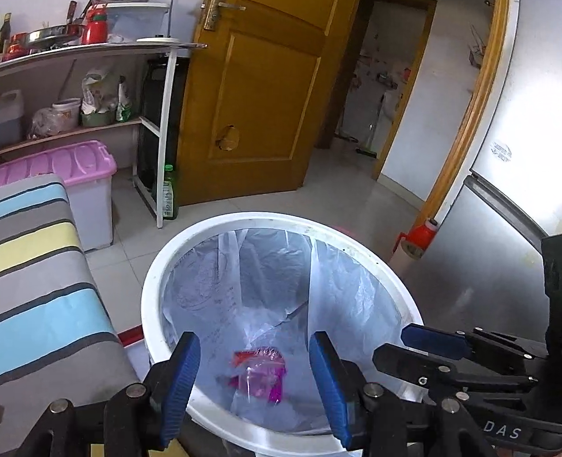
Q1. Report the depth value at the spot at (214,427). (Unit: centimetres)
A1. Approx. 11.0 cm

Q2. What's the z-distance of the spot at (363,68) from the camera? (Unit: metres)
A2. Approx. 2.741 m

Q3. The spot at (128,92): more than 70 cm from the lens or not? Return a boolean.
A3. True

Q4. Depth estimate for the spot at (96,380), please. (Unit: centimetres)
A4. Approx. 11.1 cm

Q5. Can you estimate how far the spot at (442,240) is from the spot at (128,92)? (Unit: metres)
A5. Approx. 1.283 m

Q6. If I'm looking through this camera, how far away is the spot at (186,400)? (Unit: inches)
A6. Approx. 3.1 in

